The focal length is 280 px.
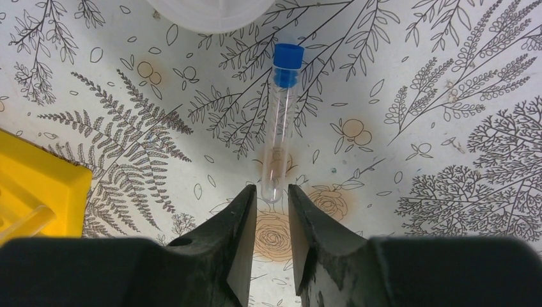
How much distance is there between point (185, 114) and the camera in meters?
0.148

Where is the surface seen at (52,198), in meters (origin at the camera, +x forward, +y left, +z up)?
(0.177, 0.143, -0.027)

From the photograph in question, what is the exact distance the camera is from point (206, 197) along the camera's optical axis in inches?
6.84

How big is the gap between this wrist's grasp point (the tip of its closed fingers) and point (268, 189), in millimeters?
14

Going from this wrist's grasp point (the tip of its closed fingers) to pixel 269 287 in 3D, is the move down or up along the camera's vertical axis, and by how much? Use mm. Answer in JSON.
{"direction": "down", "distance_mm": 79}

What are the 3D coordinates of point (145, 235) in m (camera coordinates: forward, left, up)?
(0.200, 0.093, -0.057)

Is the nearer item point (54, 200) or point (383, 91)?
point (383, 91)

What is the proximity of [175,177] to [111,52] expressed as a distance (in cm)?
7.6

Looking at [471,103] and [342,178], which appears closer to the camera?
[471,103]

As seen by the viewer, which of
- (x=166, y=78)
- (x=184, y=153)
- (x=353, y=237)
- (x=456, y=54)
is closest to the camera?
(x=353, y=237)

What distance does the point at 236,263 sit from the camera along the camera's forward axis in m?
0.072

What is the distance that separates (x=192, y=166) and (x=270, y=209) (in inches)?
2.12

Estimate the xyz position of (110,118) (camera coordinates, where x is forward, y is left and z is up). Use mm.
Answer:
(157, 93, 22)

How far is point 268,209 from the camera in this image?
17.0 cm

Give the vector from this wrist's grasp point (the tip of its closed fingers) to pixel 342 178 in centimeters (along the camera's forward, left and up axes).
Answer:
(0.2, -3.9, 0.7)

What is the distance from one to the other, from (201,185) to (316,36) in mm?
107

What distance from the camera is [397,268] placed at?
0.031 metres

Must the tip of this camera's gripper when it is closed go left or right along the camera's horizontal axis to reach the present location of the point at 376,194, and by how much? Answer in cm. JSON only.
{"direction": "right", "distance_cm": 5.7}

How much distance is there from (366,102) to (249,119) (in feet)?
0.191

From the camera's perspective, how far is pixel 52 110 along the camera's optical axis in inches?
6.38

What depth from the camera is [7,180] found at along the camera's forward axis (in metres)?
0.175

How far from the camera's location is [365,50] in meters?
0.119

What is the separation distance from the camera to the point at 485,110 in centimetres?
12.3

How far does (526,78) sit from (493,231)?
3.33 inches

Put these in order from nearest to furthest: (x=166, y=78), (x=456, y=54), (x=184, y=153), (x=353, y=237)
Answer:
(x=353, y=237)
(x=456, y=54)
(x=166, y=78)
(x=184, y=153)

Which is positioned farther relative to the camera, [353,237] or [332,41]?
[332,41]

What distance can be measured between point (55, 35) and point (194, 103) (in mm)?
78
